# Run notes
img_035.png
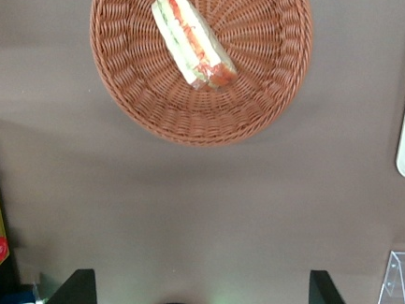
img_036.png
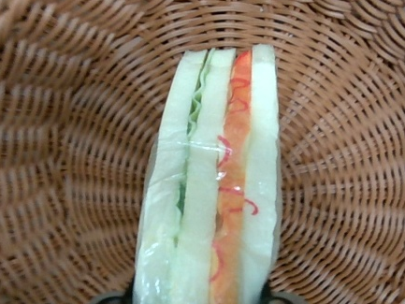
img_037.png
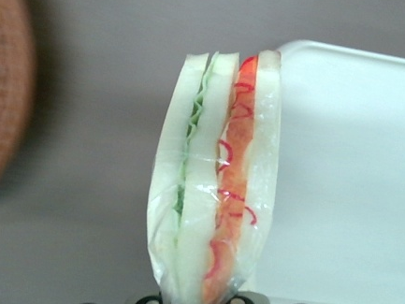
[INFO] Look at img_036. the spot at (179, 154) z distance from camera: 14.7 cm.
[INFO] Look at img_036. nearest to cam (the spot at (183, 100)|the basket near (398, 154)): The spot at (183, 100).
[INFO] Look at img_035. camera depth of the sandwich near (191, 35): 43.9 cm.
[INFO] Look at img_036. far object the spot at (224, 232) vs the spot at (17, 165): The spot at (17, 165).
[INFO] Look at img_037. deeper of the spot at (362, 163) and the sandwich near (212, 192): The spot at (362, 163).
